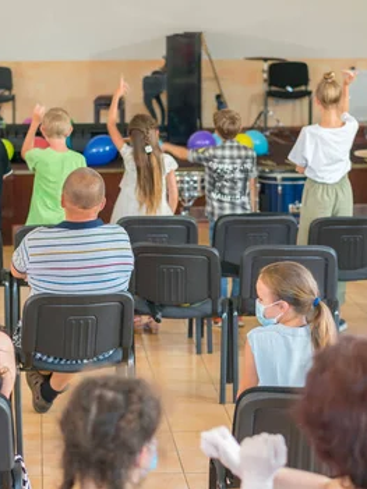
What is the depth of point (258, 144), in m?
10.984
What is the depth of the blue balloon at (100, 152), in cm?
1032.0
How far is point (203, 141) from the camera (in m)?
10.727
